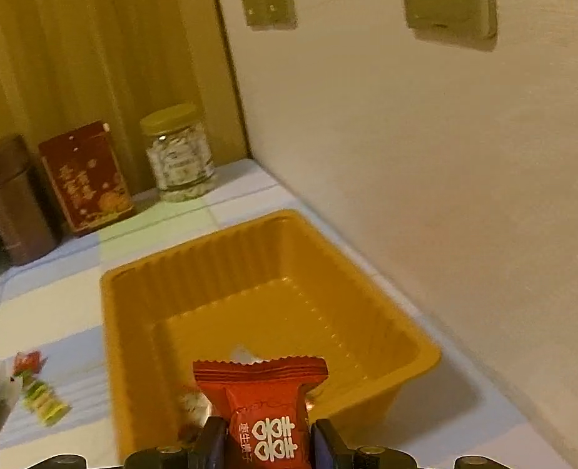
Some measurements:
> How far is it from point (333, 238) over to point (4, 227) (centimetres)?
About 49.6 cm.
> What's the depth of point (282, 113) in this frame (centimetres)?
About 62.9 cm.
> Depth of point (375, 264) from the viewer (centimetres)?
About 49.4 cm.
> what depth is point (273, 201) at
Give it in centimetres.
About 67.7 cm.
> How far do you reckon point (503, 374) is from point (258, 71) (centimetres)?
About 53.0 cm.
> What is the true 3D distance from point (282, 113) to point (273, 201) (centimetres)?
About 12.8 cm.
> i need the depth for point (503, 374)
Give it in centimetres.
About 31.7 cm.
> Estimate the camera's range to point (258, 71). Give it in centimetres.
About 66.5 cm.
